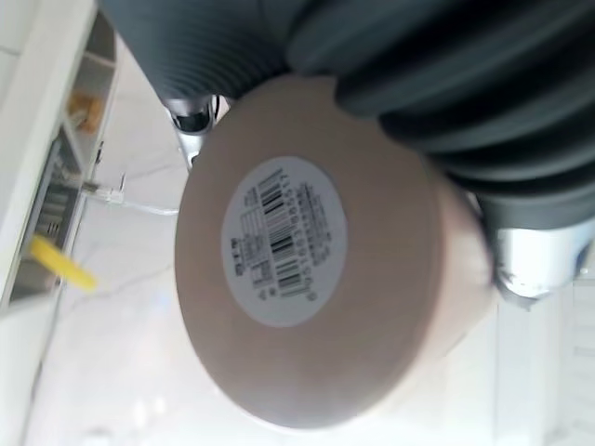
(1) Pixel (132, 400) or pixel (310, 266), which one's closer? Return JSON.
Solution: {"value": "pixel (310, 266)"}
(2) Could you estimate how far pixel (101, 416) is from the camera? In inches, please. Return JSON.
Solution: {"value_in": 32.3}
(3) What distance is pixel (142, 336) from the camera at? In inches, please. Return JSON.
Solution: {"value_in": 35.0}
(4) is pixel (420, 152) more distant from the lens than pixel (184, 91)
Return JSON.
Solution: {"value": false}
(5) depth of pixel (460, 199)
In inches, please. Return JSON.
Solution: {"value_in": 2.5}
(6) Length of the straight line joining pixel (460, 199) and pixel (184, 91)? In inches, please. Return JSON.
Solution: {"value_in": 3.2}
